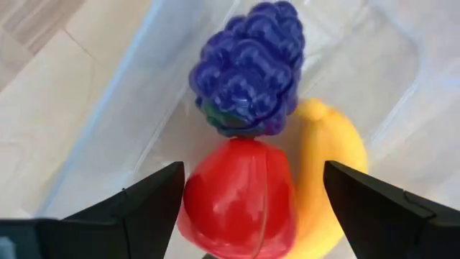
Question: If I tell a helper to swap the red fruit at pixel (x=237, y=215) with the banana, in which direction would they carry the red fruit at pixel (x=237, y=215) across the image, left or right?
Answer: Right.

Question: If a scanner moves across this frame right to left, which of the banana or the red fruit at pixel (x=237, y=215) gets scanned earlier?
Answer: The banana.

